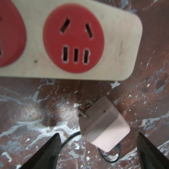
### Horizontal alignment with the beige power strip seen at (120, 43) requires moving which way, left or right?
right

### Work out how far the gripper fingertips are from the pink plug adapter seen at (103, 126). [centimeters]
1.3

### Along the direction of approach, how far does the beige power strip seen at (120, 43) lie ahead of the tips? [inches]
0.5

